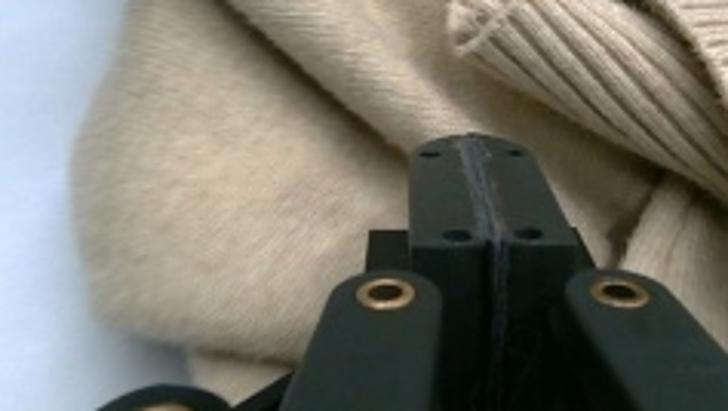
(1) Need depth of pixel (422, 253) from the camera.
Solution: 0.084 m
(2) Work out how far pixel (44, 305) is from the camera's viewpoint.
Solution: 0.133 m
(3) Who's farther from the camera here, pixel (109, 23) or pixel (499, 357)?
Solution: Pixel (109, 23)
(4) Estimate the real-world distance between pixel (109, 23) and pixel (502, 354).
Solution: 0.153 m
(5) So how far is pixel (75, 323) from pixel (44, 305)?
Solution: 0.008 m
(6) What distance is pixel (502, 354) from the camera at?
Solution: 0.086 m
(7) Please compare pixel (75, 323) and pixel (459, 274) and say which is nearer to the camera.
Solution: Pixel (459, 274)
